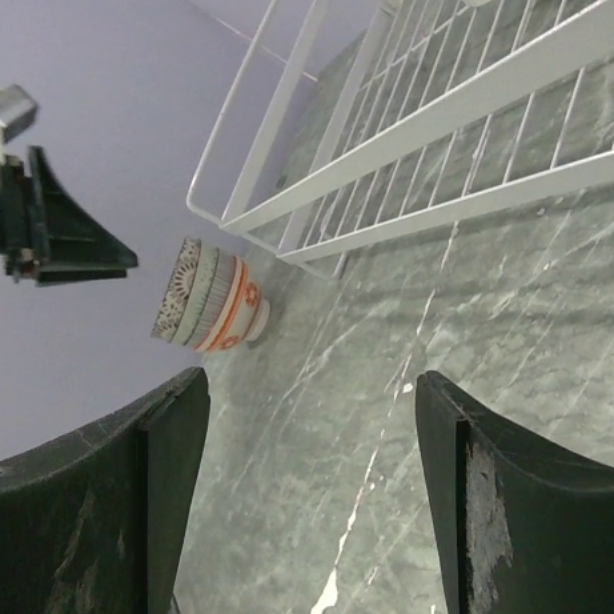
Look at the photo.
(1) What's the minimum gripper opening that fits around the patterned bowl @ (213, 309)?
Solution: ~11.3 centimeters.
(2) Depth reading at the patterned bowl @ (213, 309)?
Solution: ~52.1 centimeters.
